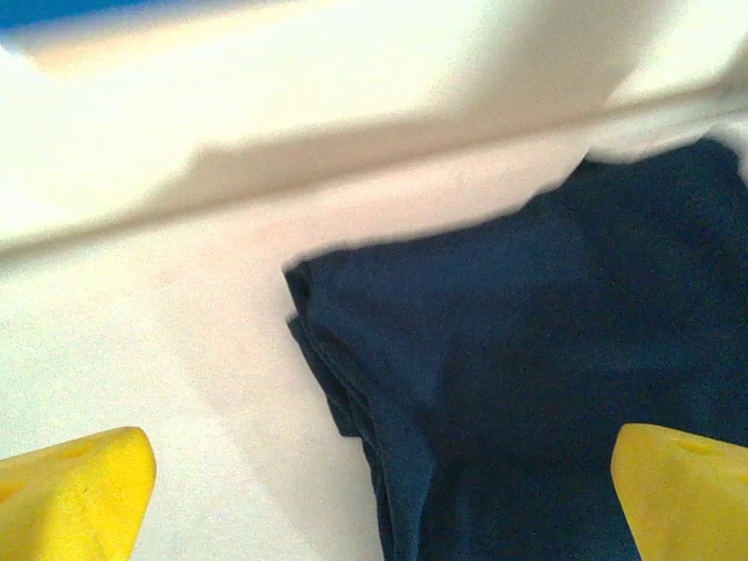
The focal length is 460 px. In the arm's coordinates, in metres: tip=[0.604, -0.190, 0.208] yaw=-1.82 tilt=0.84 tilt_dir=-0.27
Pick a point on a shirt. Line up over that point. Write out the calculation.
Shirt: at (525, 386)
Spot straight below the gripper: (376, 462)
Offset right in the picture ≈ 0.077 m
Offset up in the picture ≈ 0.036 m
Picture right, in the arm's axes = (cos(yaw), sin(yaw)) = (cos(-1.82), sin(-1.82)) = (-0.247, -0.969)
Picture up, in the arm's axes = (-sin(yaw), cos(yaw)) = (0.969, -0.247)
Move = offset right × picture right + offset up × picture up = 0.077 × (-0.247, -0.969) + 0.036 × (0.969, -0.247) = (0.016, -0.084) m
New position = tip + move = (0.604, -0.190) + (0.016, -0.084) = (0.620, -0.274) m
Distance to move = √(0.016² + (-0.084)²) = 0.086 m
Lined up already (within 0.02 m)? 0.086 ≥ 0.02, so no
